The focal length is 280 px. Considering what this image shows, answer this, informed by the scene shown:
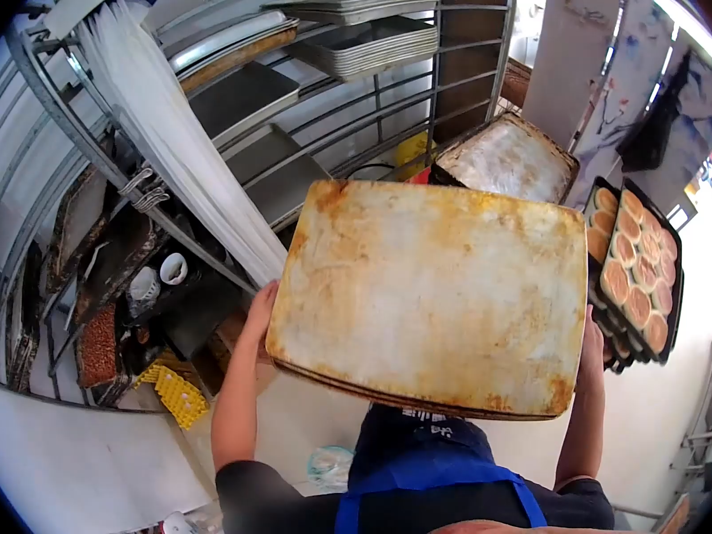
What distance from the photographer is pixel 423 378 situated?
0.401 meters

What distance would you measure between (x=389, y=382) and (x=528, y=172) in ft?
2.855

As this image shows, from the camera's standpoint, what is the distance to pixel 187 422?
131.0 centimetres

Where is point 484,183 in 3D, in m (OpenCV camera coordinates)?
(0.404, -0.260, 0.768)

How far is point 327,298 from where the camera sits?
0.485 metres

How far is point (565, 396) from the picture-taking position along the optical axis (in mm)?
315

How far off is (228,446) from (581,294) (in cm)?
65.3

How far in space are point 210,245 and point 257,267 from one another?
0.207 meters

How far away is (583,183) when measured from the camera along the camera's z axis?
1.078 meters

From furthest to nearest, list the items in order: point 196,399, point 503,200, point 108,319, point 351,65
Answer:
point 196,399
point 108,319
point 351,65
point 503,200

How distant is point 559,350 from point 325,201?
514 millimetres

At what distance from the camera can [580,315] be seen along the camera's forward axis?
0.340 m

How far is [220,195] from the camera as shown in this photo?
61.1 centimetres

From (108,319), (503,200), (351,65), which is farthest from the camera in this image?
(108,319)

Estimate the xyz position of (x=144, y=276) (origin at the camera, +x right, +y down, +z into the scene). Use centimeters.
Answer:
(-74.6, 3.7, 76.0)

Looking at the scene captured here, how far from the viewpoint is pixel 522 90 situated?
1.424m

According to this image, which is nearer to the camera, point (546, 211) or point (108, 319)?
point (546, 211)

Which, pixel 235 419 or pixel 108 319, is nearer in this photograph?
pixel 235 419

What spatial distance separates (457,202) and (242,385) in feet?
1.674

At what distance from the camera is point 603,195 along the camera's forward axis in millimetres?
655

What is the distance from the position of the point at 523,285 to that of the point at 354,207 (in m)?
0.336

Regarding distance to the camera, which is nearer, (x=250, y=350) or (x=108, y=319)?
(x=250, y=350)

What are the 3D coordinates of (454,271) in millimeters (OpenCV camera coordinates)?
(161, 8, 431)
